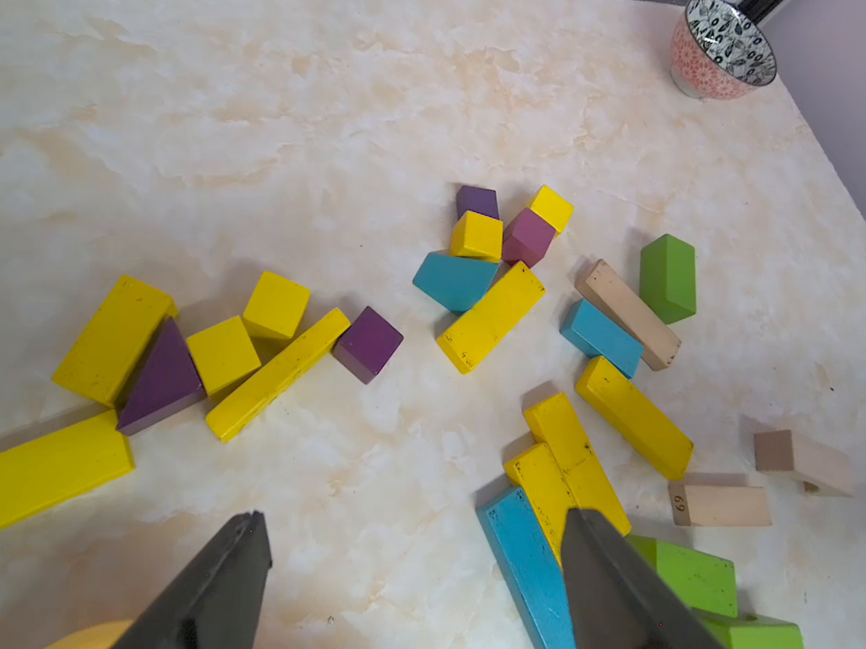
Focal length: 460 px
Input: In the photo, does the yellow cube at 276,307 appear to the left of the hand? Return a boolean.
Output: True
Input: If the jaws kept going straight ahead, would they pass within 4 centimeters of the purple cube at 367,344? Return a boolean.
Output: False
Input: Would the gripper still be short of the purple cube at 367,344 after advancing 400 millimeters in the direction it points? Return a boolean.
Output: False
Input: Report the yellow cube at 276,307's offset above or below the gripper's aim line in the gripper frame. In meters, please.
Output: The TCP, moving up or down in gripper coordinates to center on the yellow cube at 276,307, needs to go 0.044 meters down.
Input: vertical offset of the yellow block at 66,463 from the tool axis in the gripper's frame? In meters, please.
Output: The up/down offset of the yellow block at 66,463 from the tool axis, in the gripper's frame, is 0.084 meters down.
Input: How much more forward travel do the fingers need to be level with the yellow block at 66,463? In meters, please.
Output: Along the gripper's pointing direction, the yellow block at 66,463 lies ahead of the fingertips by 0.096 meters.
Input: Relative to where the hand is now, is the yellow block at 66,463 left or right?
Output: Relative to the end effector, the yellow block at 66,463 falls on the left.
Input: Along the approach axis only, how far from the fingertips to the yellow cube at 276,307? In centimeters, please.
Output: The gripper's remaining advance to be level with the yellow cube at 276,307 is 16.6 centimeters.
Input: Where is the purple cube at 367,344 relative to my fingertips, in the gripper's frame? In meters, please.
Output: The fingertips will meet the purple cube at 367,344 after a gripper-frame move of 0.026 meters left, 0.067 meters down and 0.166 meters forward.
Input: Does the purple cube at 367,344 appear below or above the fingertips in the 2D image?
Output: In the 2D image, the purple cube at 367,344 is above the fingertips.
